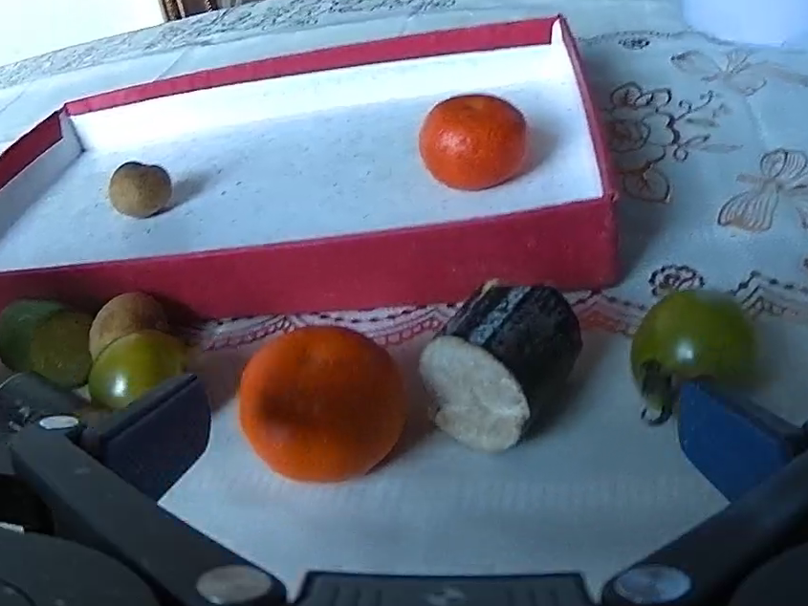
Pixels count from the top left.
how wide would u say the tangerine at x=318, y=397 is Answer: 4.2cm.
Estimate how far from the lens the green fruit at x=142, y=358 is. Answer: 19.0cm.
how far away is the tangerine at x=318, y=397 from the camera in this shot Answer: 16.3cm.
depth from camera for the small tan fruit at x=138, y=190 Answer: 31.1cm.
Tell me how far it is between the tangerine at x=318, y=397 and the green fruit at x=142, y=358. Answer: 6.3cm.
